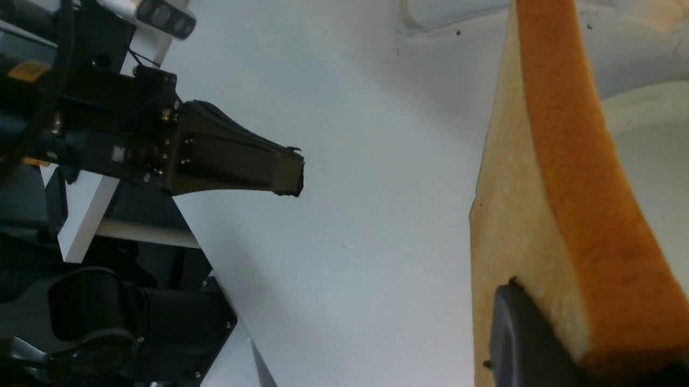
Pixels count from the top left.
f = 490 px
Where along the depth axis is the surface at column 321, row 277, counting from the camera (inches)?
About 18 in.
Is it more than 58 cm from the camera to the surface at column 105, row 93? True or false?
false
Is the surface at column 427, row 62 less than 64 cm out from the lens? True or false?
true
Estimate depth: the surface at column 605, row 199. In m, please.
0.08 m from the camera.
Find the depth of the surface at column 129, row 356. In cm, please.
That's 47 cm.
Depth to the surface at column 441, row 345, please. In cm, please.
35 cm or so.
